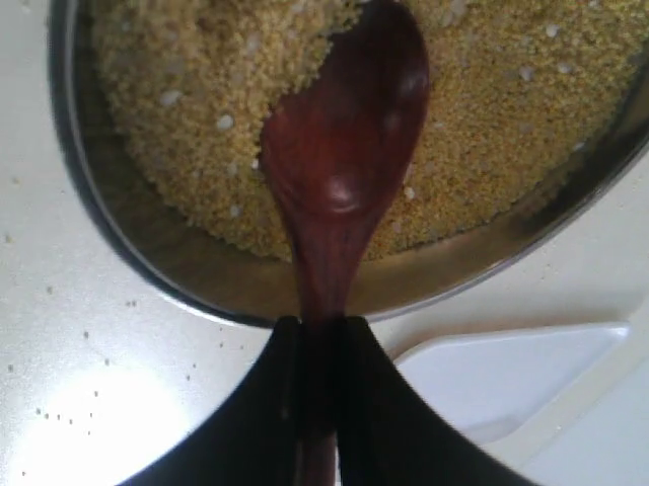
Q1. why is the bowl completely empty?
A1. it isn't empty, it has lots of small grains in it.

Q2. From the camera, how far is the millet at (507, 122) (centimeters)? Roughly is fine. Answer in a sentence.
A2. The millet at (507, 122) sits 13cm from the camera.

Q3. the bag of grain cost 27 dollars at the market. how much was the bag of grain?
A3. it was 27 dollars.

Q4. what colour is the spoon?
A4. it's a dark reddish-brown.

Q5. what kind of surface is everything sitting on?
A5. a pale, glossy tabletop

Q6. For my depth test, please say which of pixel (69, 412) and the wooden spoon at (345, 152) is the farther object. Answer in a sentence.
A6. Seen from the camera, of pixel (69, 412) and the wooden spoon at (345, 152) the further one is pixel (69, 412).

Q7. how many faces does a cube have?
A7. a cube has six faces.

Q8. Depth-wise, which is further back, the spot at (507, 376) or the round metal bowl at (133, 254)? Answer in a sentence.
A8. In this photo, of the spot at (507, 376) and the round metal bowl at (133, 254), the more distant one is the spot at (507, 376).

